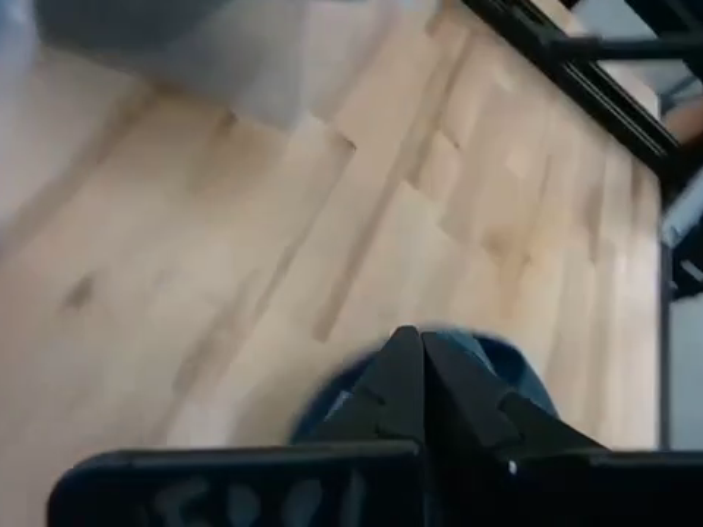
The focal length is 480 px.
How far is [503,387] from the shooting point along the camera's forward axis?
2.95 inches

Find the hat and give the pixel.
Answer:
(503,366)

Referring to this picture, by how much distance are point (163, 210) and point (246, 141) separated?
0.254ft

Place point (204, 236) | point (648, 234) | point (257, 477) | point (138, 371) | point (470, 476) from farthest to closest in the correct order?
point (648, 234) → point (204, 236) → point (138, 371) → point (470, 476) → point (257, 477)

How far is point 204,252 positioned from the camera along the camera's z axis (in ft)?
0.930

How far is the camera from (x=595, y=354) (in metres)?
0.407

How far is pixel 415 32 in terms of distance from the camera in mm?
459

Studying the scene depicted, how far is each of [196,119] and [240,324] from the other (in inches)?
5.45

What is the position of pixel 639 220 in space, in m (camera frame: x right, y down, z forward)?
(0.335, -0.050, 0.530)

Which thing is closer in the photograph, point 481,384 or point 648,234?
point 481,384

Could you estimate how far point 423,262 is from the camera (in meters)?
0.357

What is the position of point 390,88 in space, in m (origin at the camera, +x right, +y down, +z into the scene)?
(0.034, -0.152, 0.412)

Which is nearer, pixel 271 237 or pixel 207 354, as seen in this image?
pixel 207 354

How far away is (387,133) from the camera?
1.280 feet

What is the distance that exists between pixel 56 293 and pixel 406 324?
0.206 metres

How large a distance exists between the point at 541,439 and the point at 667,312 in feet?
1.744

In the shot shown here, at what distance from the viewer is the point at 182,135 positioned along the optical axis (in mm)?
305

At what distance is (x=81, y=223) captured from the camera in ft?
0.849
